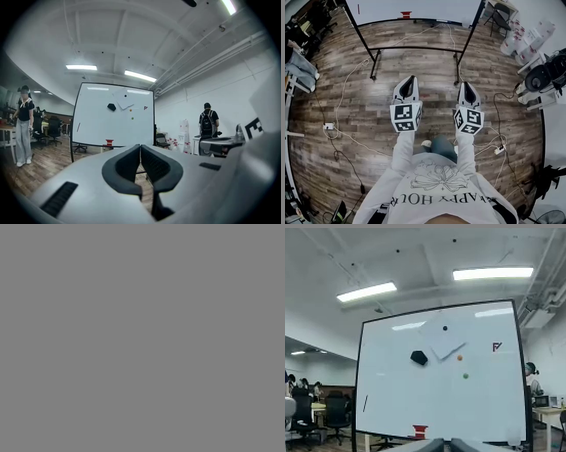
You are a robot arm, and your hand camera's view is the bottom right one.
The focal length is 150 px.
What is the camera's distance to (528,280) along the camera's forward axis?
297.1 centimetres

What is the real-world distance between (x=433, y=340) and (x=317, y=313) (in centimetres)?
440.4

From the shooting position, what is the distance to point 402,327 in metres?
1.19

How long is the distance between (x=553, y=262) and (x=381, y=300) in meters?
4.11

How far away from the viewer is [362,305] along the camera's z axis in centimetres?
435.2

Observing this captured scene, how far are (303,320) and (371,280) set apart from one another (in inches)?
82.74

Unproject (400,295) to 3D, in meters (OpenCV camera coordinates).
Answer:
(-0.659, -1.151, 4.054)

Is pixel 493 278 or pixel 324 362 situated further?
pixel 324 362

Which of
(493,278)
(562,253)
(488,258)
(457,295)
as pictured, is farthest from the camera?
(457,295)

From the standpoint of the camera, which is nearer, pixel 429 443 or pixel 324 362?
pixel 429 443

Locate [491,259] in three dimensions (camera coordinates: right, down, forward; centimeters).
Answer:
(131.9, -172.1, 292.4)

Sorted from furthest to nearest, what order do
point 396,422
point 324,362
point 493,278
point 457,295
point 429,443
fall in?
point 324,362 → point 457,295 → point 493,278 → point 396,422 → point 429,443

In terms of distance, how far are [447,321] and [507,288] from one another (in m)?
3.11

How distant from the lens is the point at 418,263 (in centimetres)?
325.5

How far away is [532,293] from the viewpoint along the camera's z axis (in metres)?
3.16

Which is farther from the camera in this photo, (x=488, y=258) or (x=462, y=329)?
(x=488, y=258)

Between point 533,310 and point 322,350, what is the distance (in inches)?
222.24

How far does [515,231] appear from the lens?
224.8 cm

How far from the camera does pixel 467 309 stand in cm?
105.0

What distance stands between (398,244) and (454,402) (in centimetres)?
305.6

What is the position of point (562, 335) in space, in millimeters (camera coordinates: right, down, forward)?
(3343, -236, 3007)

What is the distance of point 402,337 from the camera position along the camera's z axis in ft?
3.80

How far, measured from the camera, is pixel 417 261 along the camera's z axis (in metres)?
3.20
